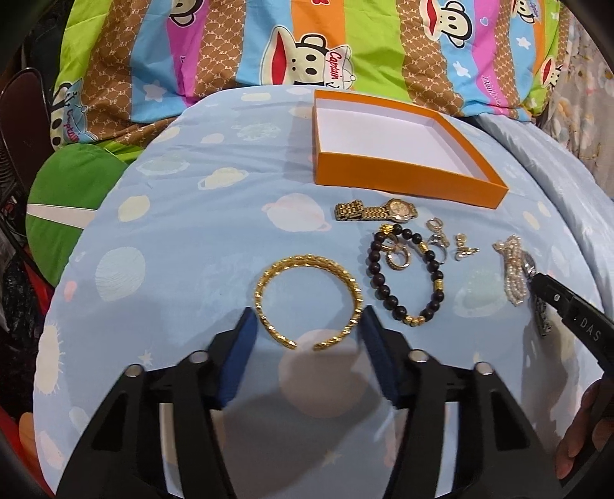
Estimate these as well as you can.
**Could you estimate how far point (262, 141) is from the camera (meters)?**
0.238 m

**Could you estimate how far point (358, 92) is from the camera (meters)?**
0.407 m

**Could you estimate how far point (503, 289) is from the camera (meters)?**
0.140 m

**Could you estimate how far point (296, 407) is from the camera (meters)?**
0.097 m

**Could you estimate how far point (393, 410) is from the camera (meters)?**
0.096 m

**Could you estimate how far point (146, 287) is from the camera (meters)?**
0.127 m

